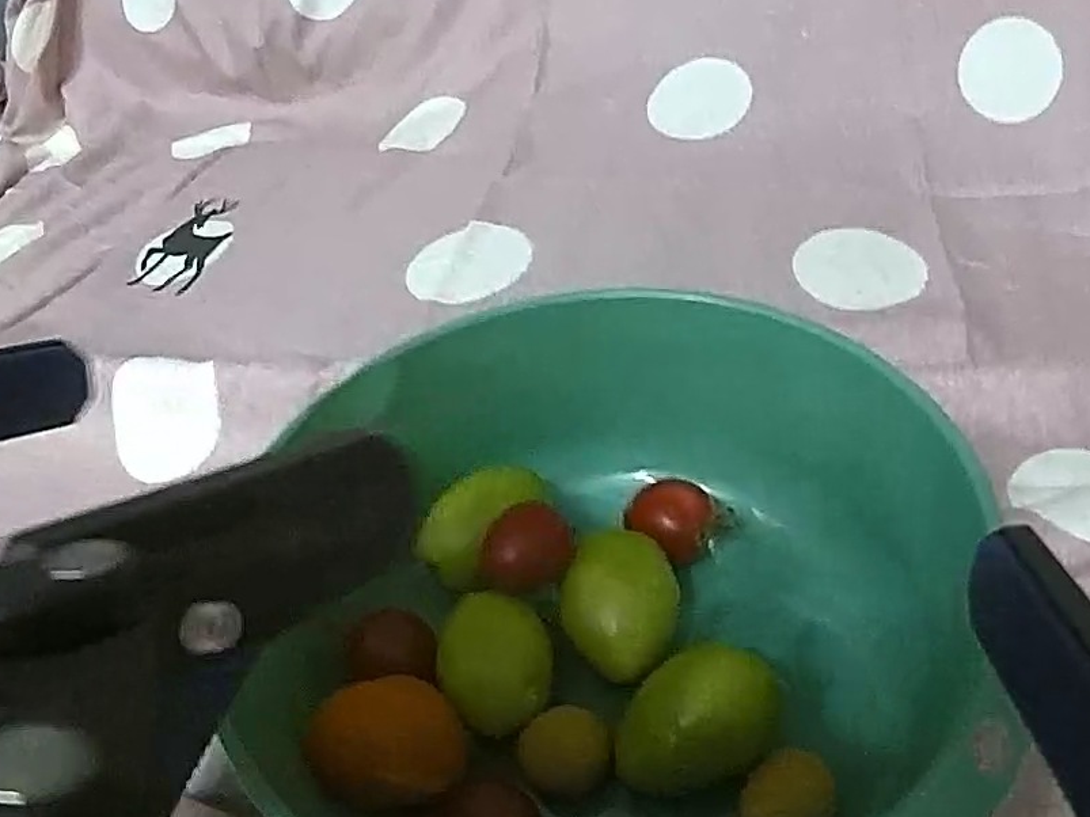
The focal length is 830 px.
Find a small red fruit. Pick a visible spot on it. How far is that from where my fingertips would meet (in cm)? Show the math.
Where the fingertips would meet: at (638, 527), depth ≈ 12.9 cm
Small red fruit: at (531, 539), depth ≈ 23.8 cm
Ahead = object depth − fingertip depth = 23.8 − 12.9 = 10.9 cm
Right of the fingertips ≈ -3.0 cm
Down from the fingertips ≈ 3.5 cm
Distance = √(ahead² + right² + down²) = √(10.9² + (-3.0)² + 3.5²) = 11.8 cm
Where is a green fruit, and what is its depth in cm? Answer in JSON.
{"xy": [705, 717], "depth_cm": 19.3}
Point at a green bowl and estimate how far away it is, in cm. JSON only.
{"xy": [863, 502], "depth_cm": 24.3}
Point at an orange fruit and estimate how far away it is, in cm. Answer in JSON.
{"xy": [388, 741], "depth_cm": 18.1}
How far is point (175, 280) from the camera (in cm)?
44.4
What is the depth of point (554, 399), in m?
0.28
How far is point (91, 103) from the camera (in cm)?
63.7
